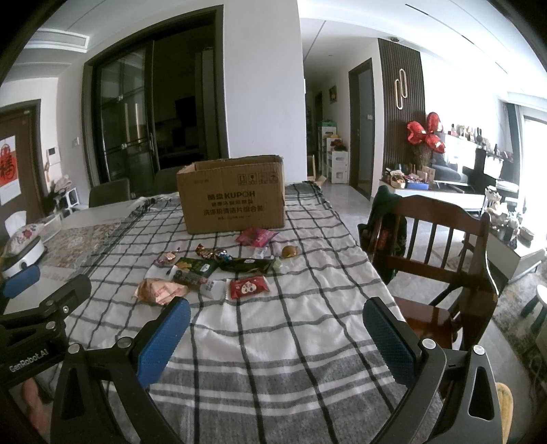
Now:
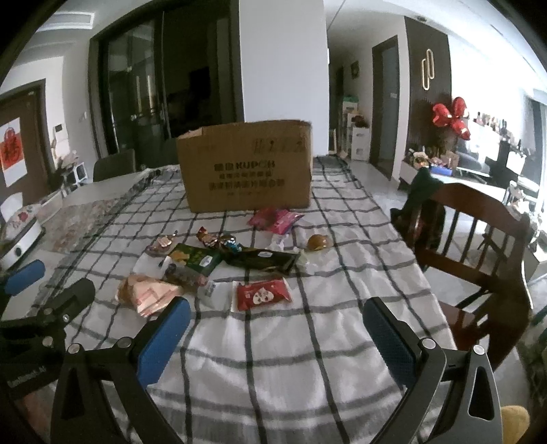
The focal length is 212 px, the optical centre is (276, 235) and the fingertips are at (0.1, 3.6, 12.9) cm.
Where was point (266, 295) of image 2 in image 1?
[250, 286]
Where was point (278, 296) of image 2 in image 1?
[259, 287]
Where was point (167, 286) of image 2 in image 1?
[177, 285]
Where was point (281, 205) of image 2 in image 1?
[261, 226]
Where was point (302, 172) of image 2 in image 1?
[277, 199]
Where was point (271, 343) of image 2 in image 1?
[256, 319]
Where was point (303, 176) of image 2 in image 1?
[278, 202]
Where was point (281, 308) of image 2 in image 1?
[262, 296]
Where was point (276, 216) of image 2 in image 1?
[257, 234]
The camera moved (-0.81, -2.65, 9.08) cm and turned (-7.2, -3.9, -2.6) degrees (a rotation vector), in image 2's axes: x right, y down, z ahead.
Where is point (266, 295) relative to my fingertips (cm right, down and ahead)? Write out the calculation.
Same point in image 1: (250, 286)
Lens distortion: small
Corrected for the turn = (250, 286) rotated by (7.2, 3.9, 2.6) degrees = (263, 257)
Disparity in y = 257 - 295 = -38 px
Pixels from centre = 257 - 235 = 22 px
Depth = (focal length * move down - pixels from centre * move ahead) / disparity = (212 * (-2.65) - 22 * 9.08) / (-38) = (-561.8 - 199.76) / (-38) = -761.56 / (-38) = 20.0 cm
Right of the camera = (x - centre x) * depth / focal length = (266 - 276) * 20.0 / 212 = -0.9 cm
Down from the camera = (y - centre y) * depth / focal length = (295 - 235) * 20.0 / 212 = 5.7 cm
Offset = (right, down, depth) - fingertips = (-0.9, 5.7, 20.0) - (0.1, 3.6, 12.9) = (-1.0, 2.1, 7.1) cm
Between the fingers? no
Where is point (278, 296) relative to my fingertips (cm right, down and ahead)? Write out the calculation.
Same point in image 1: (259, 287)
Lens distortion: small
Corrected for the turn = (259, 287) rotated by (7.2, 3.9, 2.6) degrees = (272, 259)
Disparity in y = 259 - 296 = -37 px
Pixels from centre = 259 - 235 = 24 px
Depth = (focal length * move down - pixels from centre * move ahead) / disparity = (212 * (-2.65) - 24 * 9.08) / (-37) = (-561.8 - 217.92) / (-37) = -779.72 / (-37) = 21.1 cm
Right of the camera: about 0.2 cm
Down from the camera: about 6.3 cm
Offset = (right, down, depth) - fingertips = (0.2, 6.3, 21.1) - (0.1, 3.6, 12.9) = (0.1, 2.7, 8.2) cm
Between the fingers? no
